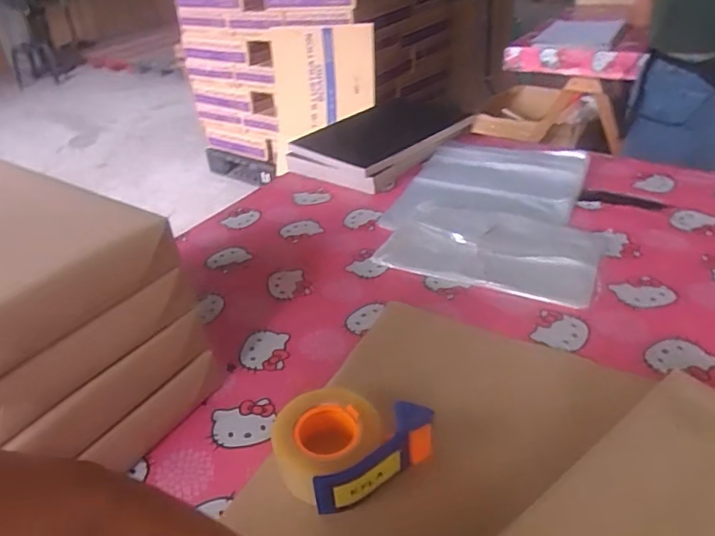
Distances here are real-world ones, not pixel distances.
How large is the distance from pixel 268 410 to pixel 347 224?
0.489 metres

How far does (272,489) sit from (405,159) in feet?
2.767

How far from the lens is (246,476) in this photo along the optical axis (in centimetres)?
60.2

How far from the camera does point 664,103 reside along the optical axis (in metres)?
1.891

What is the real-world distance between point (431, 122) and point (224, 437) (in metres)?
0.887

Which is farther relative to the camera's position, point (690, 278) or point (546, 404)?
point (690, 278)

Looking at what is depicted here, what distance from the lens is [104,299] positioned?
20.96 inches

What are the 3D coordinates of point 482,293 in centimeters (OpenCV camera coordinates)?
(19.5, 4.1, 86.6)

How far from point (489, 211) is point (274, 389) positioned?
557mm

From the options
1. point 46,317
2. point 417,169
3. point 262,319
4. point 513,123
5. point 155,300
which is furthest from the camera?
point 513,123

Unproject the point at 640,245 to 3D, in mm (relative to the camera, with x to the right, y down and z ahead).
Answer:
(485, -38, 972)

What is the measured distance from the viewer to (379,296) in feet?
2.865

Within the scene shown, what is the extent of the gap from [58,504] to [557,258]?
0.800m

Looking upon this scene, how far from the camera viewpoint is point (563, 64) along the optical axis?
2273 millimetres

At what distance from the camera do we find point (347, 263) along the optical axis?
963 mm

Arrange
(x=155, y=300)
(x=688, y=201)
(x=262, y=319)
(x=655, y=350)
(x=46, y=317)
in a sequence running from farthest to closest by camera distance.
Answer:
(x=688, y=201)
(x=262, y=319)
(x=655, y=350)
(x=155, y=300)
(x=46, y=317)

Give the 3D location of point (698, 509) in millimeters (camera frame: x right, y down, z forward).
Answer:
(285, 203, 478)

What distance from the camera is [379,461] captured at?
559 mm

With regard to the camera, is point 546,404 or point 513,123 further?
point 513,123

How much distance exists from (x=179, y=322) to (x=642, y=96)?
1.870 metres

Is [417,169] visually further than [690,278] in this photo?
Yes

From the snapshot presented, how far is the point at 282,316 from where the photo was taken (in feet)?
2.792

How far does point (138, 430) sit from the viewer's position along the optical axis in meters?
0.615
